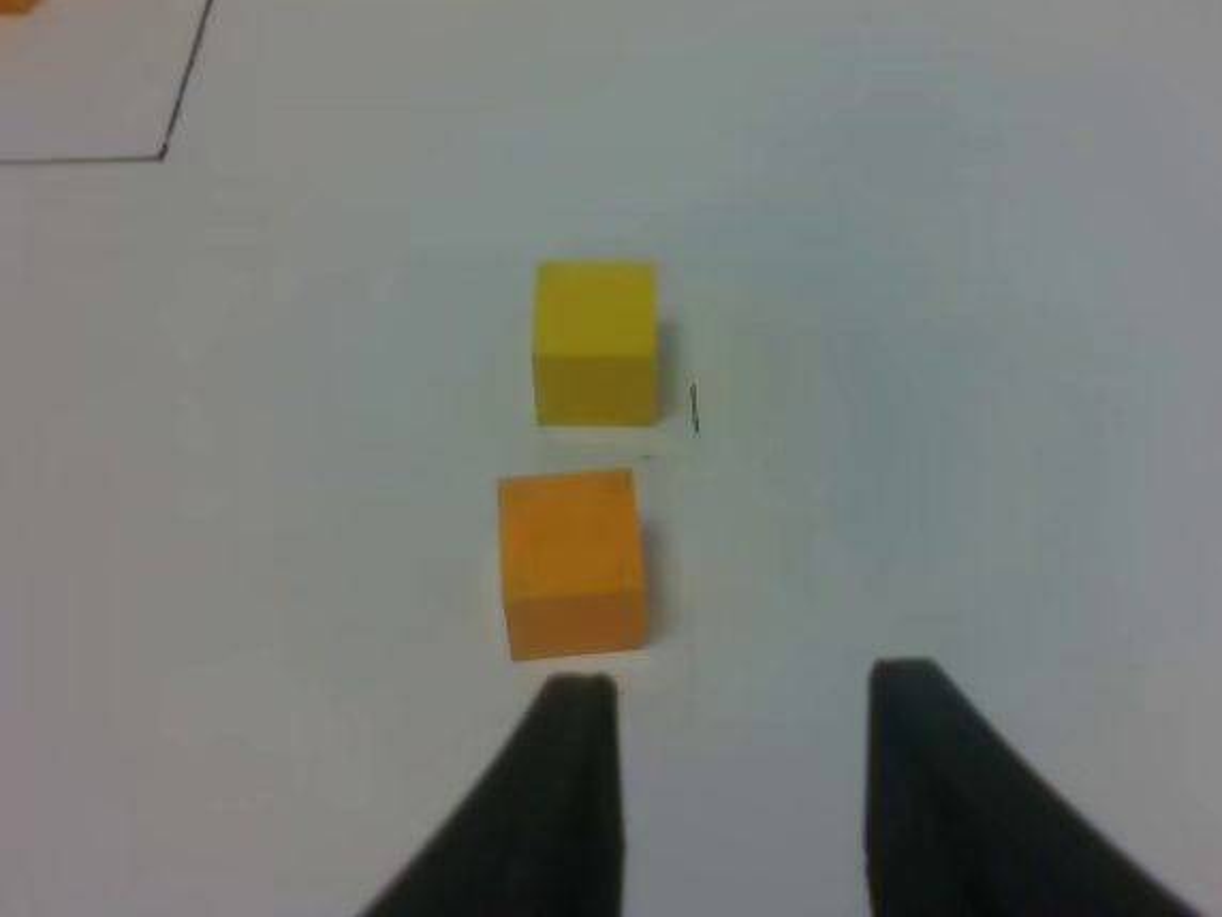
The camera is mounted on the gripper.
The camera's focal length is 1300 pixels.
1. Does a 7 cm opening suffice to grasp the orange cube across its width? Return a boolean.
true
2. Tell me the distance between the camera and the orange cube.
35.8 cm
